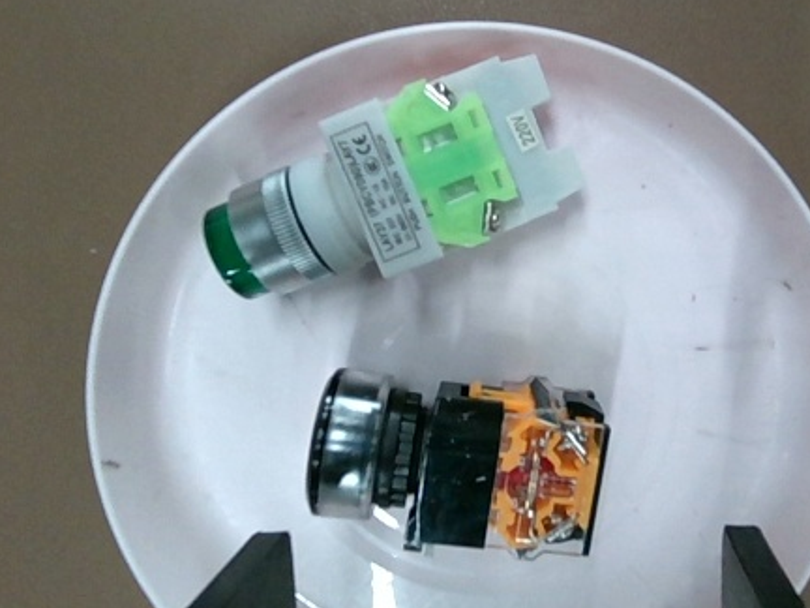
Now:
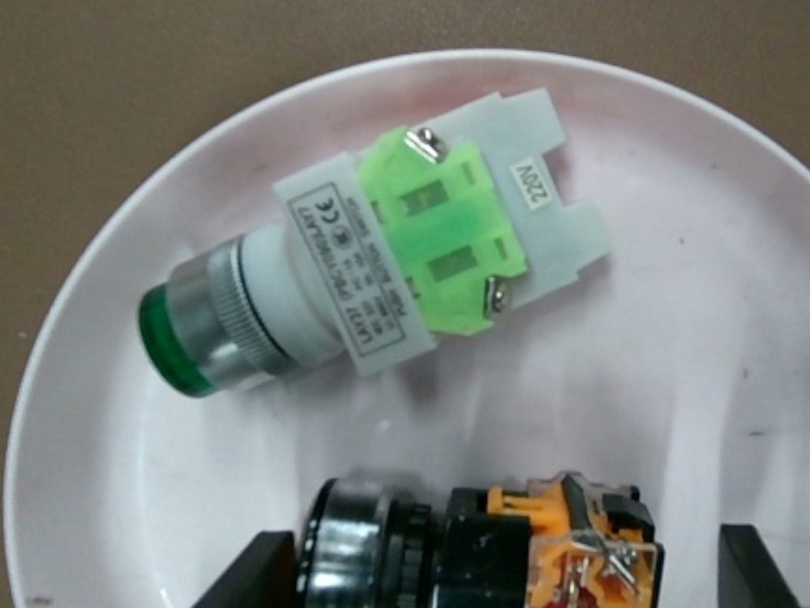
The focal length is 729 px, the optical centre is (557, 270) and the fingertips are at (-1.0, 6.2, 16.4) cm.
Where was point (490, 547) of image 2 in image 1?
[470, 420]
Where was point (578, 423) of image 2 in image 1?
[548, 333]
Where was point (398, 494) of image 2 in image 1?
[396, 384]
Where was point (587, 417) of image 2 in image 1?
[557, 328]
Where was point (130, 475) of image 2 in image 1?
[182, 370]
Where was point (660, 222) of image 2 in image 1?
[626, 170]
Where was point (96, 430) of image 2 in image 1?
[157, 330]
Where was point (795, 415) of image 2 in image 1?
[733, 334]
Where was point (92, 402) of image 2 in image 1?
[156, 306]
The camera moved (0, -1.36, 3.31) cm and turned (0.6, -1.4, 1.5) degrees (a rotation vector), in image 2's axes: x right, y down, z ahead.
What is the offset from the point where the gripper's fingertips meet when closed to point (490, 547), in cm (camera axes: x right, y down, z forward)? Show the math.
Match in image 1: (470, 420)
Lens distortion: small
With the camera's turn undone = (470, 420) rotated by (-0.6, 1.4, -1.5) degrees = (492, 430)
Parallax in y = 430 - 547 = -117 px
Pixels from centre = 430 - 270 = 160 px
Depth = (focal length * move down - pixels from centre * move ahead) / parallax = (729 * (-1.36) - 160 * 3.31) / (-117) = (-991.44 - 529.6) / (-117) = -1521.04 / (-117) = 13.0 cm
Right of the camera = (x - centre x) * depth / focal length = (490 - 557) * 13.0 / 729 = -1.2 cm
Down from the camera = (y - centre y) * depth / focal length = (547 - 270) * 13.0 / 729 = 4.9 cm
From the fingertips = (right, down, depth) - fingertips = (-1.2, 4.9, 13.0) - (-1.0, 6.2, 16.4) = (-0.2, -1.3, -3.4) cm
Would the fingertips close on that exact spot? maybe
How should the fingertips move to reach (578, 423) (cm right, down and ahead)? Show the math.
Match in image 1: (548, 333)
Lens distortion: small
With the camera's turn undone = (548, 333) rotated by (-0.6, 1.4, -1.5) degrees = (568, 341)
Parallax in y = 341 - 423 = -82 px
Pixels from centre = 341 - 270 = 71 px
Depth = (focal length * move down - pixels from centre * move ahead) / parallax = (729 * (-1.36) - 71 * 3.31) / (-82) = (-991.44 - 235.01) / (-82) = -1226.45 / (-82) = 15.0 cm
Right of the camera = (x - centre x) * depth / focal length = (578 - 557) * 15.0 / 729 = 0.4 cm
Down from the camera = (y - centre y) * depth / focal length = (423 - 270) * 15.0 / 729 = 3.1 cm
From the fingertips = (right, down, depth) - fingertips = (0.4, 3.1, 15.0) - (-1.0, 6.2, 16.4) = (1.4, -3.1, -1.4) cm
Would the fingertips close on that exact spot? no
